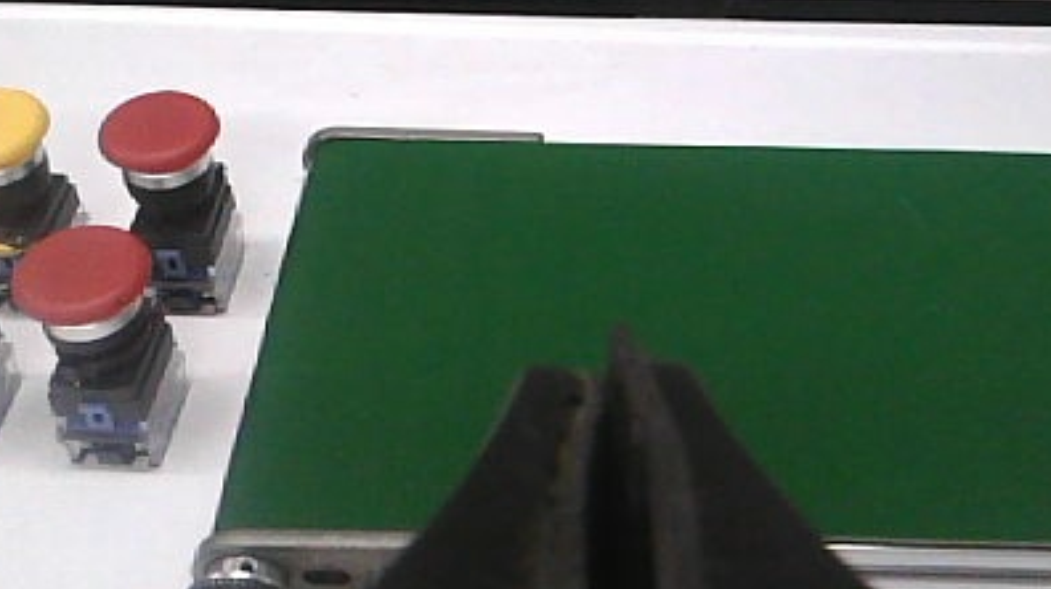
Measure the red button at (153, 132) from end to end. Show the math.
Physical span ≈ 3.8 cm
Opposite edges: (102, 132), (218, 132)
Span in the image = 218 − 102 = 116 px
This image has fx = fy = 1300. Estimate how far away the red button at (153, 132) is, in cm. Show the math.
Distance = focal length × physical span ÷ span in the image = 1300 × 3.8 ÷ 116 = 42.6 cm
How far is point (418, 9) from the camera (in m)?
0.62
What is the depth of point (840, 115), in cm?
56.0
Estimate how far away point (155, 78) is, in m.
0.57
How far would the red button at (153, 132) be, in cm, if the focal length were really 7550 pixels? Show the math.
Distance = focal length × physical span ÷ span in the image = 7550 × 3.8 ÷ 116 = 247.3 cm
